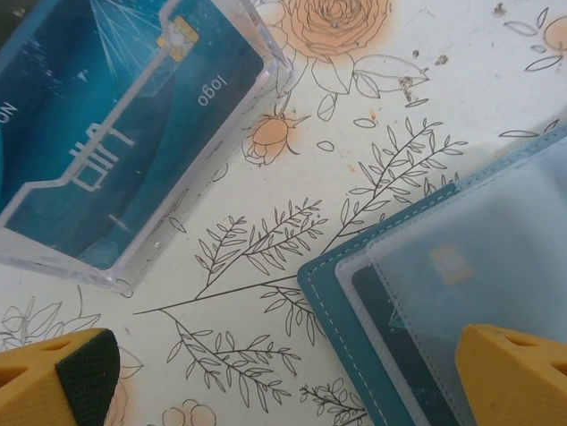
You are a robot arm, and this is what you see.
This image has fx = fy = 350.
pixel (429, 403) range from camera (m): 0.10
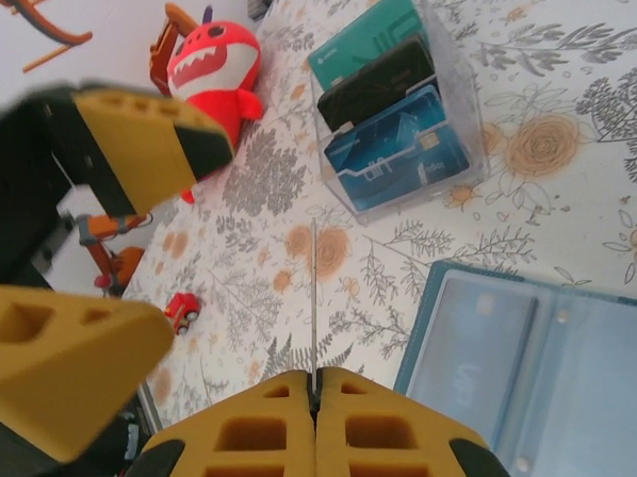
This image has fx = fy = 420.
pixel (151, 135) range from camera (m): 0.17
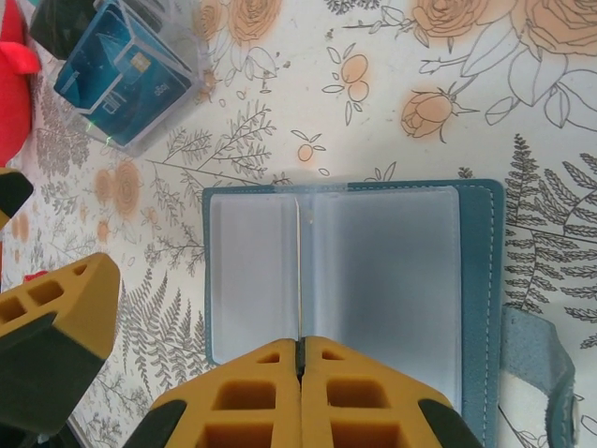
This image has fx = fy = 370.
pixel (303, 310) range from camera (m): 0.17
